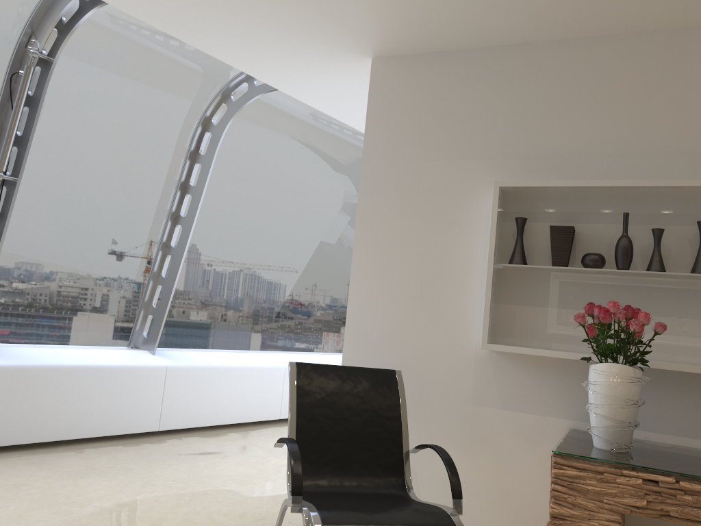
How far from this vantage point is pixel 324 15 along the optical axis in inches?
136

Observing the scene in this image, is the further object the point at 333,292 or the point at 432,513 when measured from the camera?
the point at 333,292

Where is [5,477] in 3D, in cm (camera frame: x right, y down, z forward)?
(-218, 135, 383)

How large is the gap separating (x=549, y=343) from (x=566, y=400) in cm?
34

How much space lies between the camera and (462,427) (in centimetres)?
341

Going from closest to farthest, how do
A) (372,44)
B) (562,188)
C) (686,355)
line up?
(686,355) → (562,188) → (372,44)

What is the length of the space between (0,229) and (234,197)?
7.43 ft

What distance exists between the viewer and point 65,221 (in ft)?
16.1

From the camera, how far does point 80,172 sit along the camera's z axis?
4.89m

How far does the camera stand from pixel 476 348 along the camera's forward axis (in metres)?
3.44

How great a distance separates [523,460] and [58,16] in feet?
13.1

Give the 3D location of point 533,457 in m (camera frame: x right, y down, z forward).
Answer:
(0.98, 1.04, 3.24)

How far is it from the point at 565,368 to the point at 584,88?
5.05 ft

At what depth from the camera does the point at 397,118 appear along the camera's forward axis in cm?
382

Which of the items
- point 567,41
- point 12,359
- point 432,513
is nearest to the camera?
point 432,513

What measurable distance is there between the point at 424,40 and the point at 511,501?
2668mm

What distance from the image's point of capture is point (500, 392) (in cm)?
335

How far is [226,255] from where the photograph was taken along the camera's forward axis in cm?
626

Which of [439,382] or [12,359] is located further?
[12,359]

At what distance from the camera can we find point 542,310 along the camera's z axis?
124 inches

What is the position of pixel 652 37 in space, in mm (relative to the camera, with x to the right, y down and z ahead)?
(1620, -1209, 3253)

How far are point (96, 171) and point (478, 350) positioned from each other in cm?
344

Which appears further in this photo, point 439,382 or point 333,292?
point 333,292
